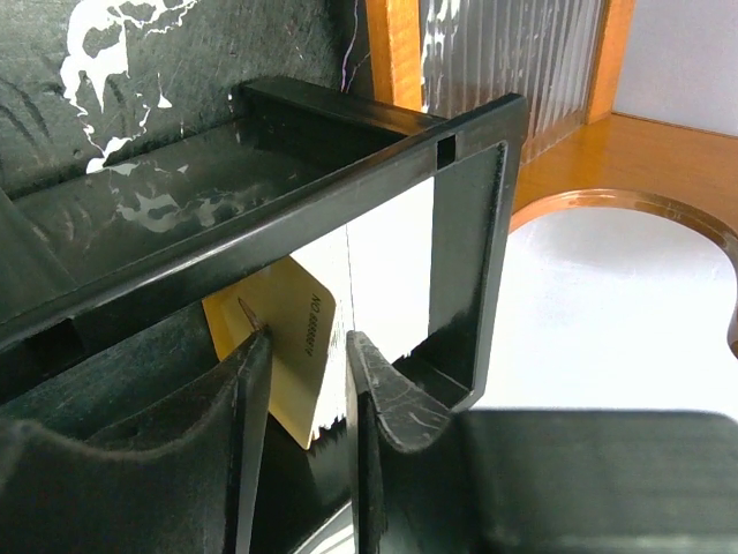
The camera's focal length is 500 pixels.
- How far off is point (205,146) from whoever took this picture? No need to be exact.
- The camera is 15 centimetres from point (205,146).
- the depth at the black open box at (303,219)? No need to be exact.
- Somewhere near 9 centimetres.
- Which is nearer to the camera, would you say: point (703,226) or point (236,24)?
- Point (236,24) is nearer the lens.
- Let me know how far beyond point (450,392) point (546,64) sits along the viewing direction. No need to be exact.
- The gap is 7 centimetres.
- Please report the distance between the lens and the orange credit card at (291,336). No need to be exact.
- Somewhere near 14 centimetres.
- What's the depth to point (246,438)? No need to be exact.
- 10 centimetres from the camera.
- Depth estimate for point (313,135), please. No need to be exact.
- The depth is 14 centimetres.
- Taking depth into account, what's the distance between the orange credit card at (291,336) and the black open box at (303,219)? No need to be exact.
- About 6 centimetres, straight-line.
